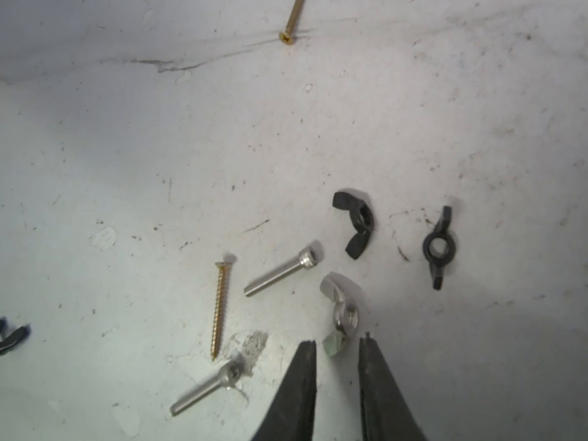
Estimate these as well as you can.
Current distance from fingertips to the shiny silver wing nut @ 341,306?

1.8 cm.

